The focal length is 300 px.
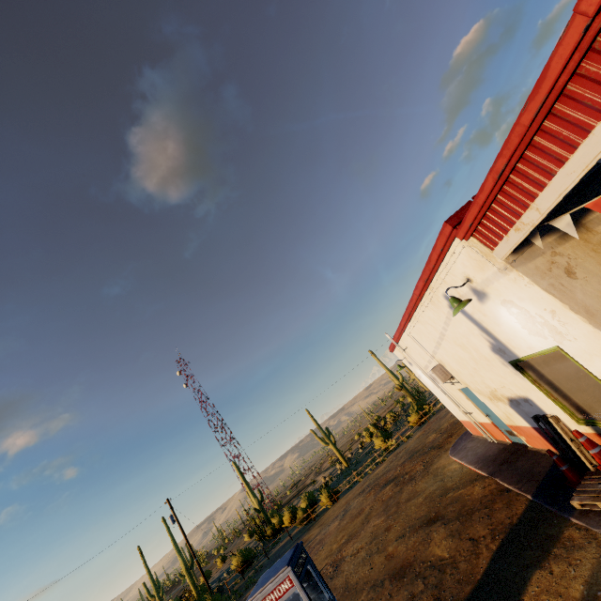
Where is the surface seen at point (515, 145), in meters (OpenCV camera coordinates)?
(2.25, -1.63, 3.14)

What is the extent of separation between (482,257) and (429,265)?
4.59 feet

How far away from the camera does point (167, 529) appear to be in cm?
3272

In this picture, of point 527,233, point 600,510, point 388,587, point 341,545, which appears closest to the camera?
point 527,233

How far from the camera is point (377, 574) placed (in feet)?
30.2

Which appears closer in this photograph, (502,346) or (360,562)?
(502,346)

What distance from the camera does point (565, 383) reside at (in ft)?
17.8

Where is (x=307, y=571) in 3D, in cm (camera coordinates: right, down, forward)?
(13, 489, 542)

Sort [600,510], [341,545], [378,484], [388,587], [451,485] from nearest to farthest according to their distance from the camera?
[600,510], [388,587], [451,485], [341,545], [378,484]

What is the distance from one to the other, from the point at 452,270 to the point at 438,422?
1920cm

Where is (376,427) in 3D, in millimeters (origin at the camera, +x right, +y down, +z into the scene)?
(15801, 26597, 62812)

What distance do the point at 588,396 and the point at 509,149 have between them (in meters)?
4.66

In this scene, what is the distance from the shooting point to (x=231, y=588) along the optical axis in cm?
2636

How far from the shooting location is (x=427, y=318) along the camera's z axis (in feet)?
27.8

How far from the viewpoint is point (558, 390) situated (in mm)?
5750

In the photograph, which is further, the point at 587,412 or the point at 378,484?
the point at 378,484

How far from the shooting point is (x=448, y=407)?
44.0 ft

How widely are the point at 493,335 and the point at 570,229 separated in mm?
3005

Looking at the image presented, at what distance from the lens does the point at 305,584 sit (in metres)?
5.38

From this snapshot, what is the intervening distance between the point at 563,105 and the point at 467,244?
2465 millimetres

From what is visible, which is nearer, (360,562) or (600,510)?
(600,510)

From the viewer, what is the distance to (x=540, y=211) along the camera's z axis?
352 centimetres

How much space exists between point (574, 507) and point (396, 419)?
162 ft
